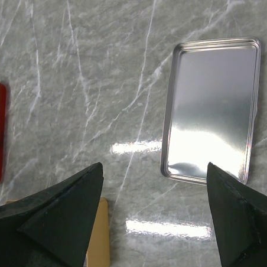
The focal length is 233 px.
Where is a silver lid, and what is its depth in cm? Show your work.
Location: (213, 109)
Edges: (203, 183), (219, 39)
Apparent span = √((219 − 203)² + (183 − 39)²) = 145 px
Actual span ≈ 19.8 cm
Distance from the camera = focal length × actual span ÷ apparent span = 233 × 19.8 ÷ 145 = 31.8 cm
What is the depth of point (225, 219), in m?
0.101
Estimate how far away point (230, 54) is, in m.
0.311
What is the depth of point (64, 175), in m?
0.420
